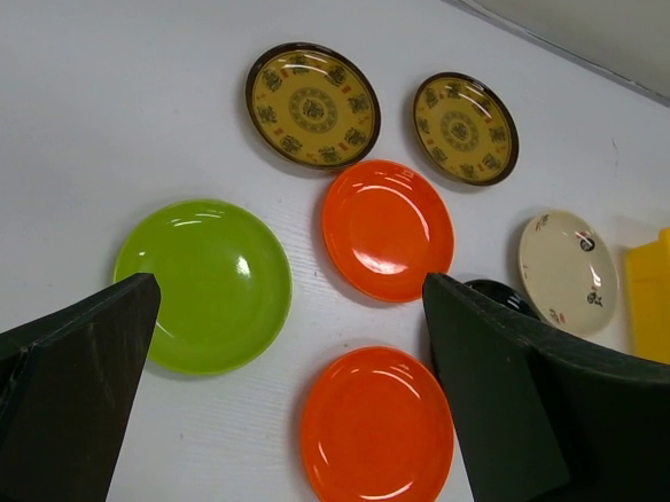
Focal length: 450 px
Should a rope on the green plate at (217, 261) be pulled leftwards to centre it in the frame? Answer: No
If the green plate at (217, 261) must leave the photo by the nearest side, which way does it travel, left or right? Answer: Left
